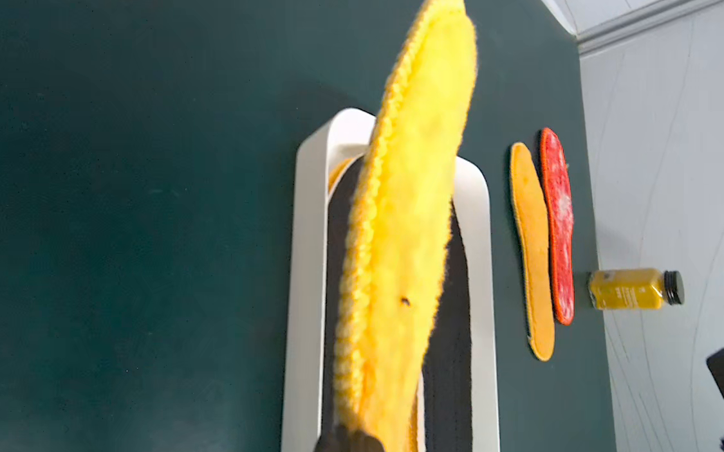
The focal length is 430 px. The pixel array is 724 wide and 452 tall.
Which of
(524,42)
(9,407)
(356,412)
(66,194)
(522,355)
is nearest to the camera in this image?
(356,412)

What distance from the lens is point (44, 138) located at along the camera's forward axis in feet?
0.590

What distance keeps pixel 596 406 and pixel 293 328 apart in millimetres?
524

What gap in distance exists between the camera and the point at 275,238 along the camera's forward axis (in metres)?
0.257

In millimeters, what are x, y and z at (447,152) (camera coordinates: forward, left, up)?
(118, -23, 19)

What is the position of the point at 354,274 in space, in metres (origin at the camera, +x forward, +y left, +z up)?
(0.090, 0.002, -0.009)

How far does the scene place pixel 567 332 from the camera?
55.6cm

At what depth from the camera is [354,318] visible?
0.088m

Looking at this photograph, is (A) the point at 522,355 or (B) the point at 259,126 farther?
(A) the point at 522,355

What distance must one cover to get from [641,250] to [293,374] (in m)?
0.625

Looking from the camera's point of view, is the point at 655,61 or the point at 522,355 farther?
the point at 655,61

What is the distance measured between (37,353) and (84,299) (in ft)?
0.082

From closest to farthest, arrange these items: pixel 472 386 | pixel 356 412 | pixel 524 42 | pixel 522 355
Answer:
pixel 356 412, pixel 472 386, pixel 522 355, pixel 524 42

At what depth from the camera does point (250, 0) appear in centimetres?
26.2

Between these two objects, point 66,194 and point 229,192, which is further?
point 229,192

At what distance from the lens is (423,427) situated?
0.302 meters

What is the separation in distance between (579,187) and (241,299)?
1.901ft

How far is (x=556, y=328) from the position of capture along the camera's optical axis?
0.533 metres

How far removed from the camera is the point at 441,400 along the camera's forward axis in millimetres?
320

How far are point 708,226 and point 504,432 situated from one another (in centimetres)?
44.3

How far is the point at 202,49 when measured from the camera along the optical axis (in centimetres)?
23.6

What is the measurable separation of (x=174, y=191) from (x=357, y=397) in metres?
0.168

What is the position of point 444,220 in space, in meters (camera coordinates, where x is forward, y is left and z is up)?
(0.117, -0.022, 0.002)
